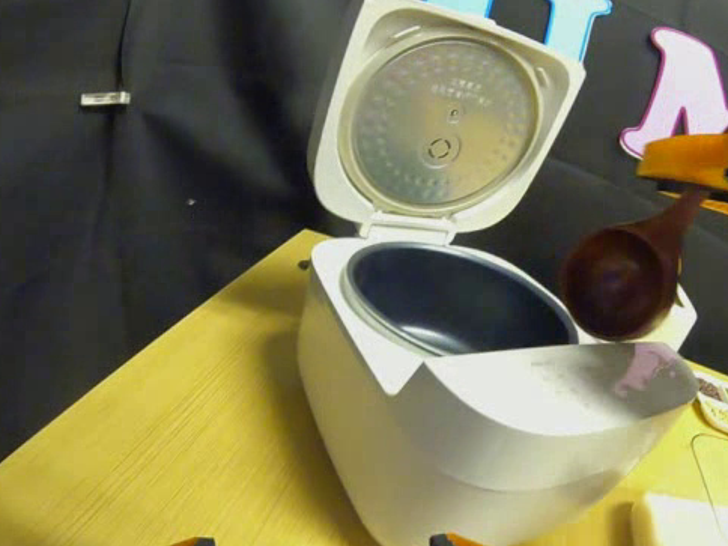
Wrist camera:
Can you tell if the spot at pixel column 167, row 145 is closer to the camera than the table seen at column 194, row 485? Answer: No.
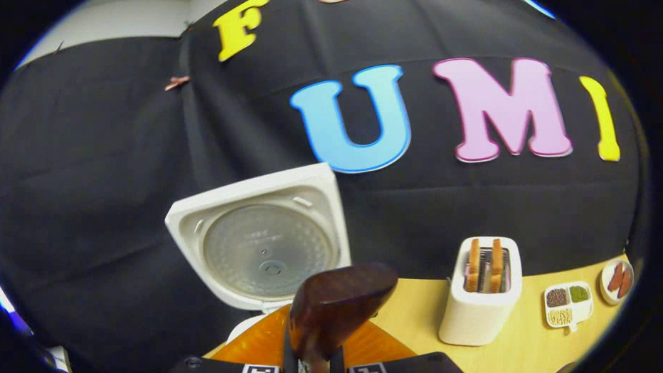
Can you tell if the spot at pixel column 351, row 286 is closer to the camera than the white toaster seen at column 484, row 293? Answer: Yes.
